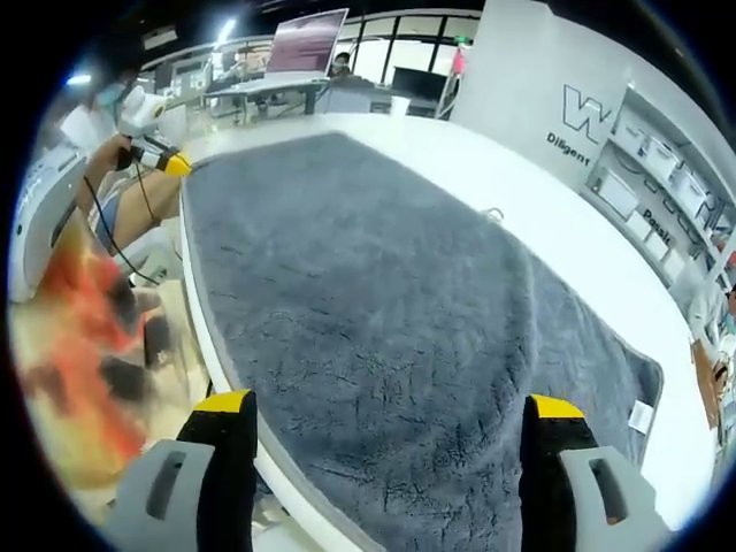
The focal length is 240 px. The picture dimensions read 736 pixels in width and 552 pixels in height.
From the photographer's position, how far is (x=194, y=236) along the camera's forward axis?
0.189 metres

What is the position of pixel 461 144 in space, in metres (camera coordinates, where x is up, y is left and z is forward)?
(0.441, -0.257, 0.642)

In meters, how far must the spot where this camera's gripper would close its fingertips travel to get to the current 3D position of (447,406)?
0.036

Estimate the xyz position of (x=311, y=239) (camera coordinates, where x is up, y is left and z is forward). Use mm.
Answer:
(40, 61, 209)

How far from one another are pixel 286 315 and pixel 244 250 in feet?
0.265

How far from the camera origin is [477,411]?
0.130 m

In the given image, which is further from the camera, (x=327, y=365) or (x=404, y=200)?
(x=404, y=200)

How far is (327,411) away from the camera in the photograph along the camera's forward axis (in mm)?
119

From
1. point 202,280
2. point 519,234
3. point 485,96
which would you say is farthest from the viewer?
point 485,96

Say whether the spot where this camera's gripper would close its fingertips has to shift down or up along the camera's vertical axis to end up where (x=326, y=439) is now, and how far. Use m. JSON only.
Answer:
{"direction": "down", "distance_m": 0.027}

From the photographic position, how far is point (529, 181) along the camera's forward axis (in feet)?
1.825

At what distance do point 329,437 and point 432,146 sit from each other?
61.6cm

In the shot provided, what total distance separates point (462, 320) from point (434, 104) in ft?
9.805

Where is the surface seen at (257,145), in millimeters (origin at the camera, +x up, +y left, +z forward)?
(269, 238, 370)

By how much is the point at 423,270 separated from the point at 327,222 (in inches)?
4.11

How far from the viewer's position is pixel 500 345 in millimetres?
167

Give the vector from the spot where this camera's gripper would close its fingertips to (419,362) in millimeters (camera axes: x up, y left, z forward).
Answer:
(5, -14, 21)

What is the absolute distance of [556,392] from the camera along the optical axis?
0.142 meters

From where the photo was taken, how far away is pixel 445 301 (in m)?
0.188

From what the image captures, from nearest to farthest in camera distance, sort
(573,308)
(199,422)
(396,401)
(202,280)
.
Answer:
(199,422) → (396,401) → (202,280) → (573,308)

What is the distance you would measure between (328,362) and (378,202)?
7.74 inches

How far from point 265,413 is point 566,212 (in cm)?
70.5

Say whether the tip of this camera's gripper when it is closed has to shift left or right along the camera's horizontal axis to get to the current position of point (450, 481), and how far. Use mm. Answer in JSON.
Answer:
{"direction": "right", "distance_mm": 28}

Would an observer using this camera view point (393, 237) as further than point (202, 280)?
Yes

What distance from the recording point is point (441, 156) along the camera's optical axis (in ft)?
1.551

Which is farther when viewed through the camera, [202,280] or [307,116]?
[307,116]

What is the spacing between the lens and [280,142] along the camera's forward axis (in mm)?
392
